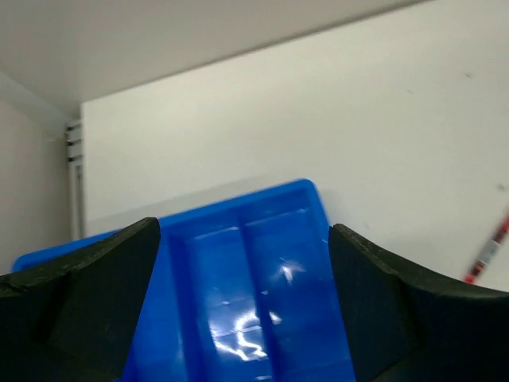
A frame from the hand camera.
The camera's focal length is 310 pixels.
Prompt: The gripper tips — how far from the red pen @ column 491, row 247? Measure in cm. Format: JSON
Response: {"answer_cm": 34.6}

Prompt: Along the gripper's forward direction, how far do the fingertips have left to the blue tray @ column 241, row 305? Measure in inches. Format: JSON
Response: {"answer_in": 2.0}

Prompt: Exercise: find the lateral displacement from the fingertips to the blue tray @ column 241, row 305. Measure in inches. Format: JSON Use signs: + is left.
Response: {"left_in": 0.4}

